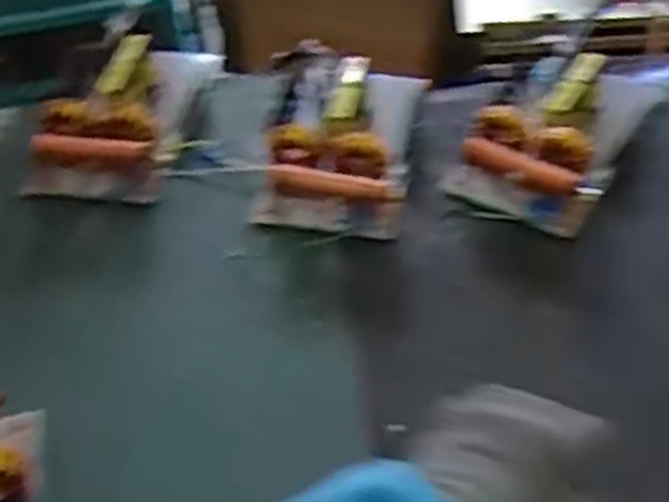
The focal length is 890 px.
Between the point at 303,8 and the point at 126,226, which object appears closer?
the point at 126,226

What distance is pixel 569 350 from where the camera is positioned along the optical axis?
0.64m

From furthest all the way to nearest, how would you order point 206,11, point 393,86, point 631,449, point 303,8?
point 206,11 → point 303,8 → point 393,86 → point 631,449

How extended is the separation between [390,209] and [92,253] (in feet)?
0.85

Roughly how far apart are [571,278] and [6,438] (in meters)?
0.44

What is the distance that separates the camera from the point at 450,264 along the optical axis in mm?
734

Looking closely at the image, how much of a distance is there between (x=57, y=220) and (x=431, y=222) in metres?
0.33

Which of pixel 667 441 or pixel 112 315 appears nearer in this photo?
pixel 667 441

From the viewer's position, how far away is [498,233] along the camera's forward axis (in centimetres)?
76.3

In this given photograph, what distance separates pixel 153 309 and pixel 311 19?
23.50 inches

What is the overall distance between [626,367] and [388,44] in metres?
0.70

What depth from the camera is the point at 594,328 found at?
65.3 centimetres

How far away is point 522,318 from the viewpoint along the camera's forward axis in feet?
2.21

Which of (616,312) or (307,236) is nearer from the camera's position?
(616,312)

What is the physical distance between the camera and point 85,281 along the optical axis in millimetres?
746

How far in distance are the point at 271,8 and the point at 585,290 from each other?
2.201 feet

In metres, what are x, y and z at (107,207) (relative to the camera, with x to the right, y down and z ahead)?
(-0.203, -0.039, 0.799)

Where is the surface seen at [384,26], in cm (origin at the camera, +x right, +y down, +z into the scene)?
(6.8, -30.5, 120.3)

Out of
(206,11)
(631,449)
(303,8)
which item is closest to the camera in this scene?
(631,449)

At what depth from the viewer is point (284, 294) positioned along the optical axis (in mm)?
724

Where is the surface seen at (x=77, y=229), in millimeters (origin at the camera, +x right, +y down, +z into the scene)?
(-226, -19, 783)

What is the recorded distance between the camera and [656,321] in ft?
2.12

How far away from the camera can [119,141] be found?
81.1cm
